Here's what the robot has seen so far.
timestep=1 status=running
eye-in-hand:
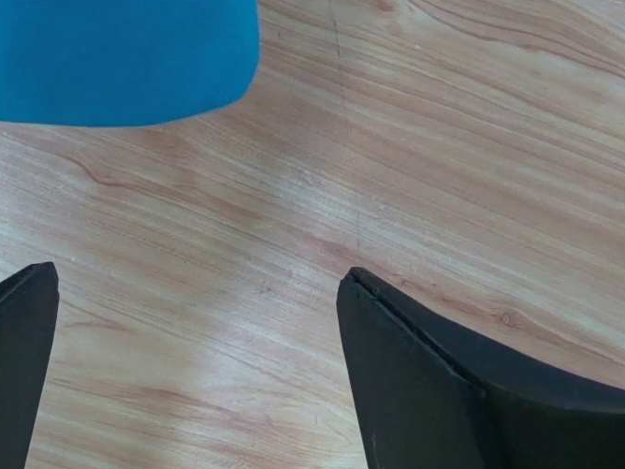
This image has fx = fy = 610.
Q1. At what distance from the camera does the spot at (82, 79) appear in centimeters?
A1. 25 cm.

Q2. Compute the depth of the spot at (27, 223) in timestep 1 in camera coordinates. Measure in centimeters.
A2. 25 cm.

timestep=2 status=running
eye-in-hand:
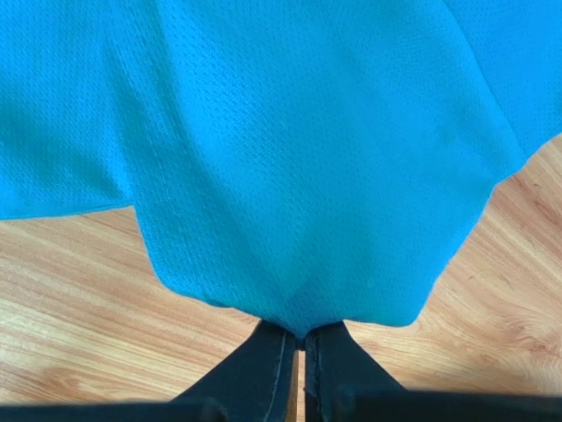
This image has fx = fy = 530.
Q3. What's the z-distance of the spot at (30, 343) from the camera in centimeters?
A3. 21 cm.

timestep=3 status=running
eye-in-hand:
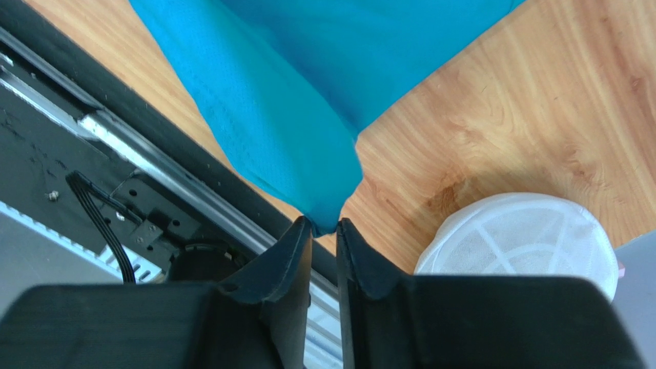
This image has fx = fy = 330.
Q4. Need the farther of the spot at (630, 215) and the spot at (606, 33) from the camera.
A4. The spot at (630, 215).

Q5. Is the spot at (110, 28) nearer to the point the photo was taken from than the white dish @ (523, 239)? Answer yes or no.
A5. Yes.

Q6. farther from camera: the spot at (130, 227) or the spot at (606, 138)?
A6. The spot at (130, 227).

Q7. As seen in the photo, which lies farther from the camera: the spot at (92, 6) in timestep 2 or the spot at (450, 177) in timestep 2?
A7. The spot at (450, 177) in timestep 2.

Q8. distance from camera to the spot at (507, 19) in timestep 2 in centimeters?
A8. 17 cm.

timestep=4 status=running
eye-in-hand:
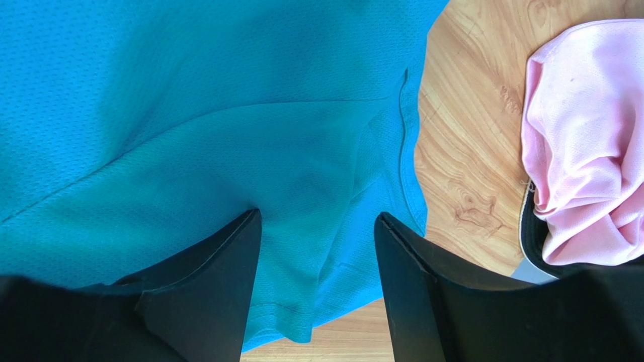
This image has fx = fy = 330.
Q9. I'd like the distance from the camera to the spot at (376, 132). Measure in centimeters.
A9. 17 cm.

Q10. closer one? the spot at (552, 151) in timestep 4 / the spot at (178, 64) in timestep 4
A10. The spot at (178, 64) in timestep 4.

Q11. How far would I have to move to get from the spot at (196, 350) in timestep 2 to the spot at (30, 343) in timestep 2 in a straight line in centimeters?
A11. 7 cm.

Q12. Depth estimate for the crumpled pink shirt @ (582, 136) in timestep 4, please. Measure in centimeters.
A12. 24 cm.

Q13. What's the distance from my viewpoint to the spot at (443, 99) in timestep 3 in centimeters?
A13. 23 cm.

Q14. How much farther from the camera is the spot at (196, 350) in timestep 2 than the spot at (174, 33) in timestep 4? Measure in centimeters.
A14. 12 cm.

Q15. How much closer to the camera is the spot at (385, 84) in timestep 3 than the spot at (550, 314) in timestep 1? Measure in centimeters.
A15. 10 cm.

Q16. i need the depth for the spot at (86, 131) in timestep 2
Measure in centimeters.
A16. 17 cm.

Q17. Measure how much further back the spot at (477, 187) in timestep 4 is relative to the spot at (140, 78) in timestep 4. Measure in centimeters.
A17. 14 cm.

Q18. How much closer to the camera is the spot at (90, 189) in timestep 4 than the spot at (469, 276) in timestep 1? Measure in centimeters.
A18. 19 cm.

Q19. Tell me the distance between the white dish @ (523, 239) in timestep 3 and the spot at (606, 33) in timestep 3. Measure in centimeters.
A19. 14 cm.

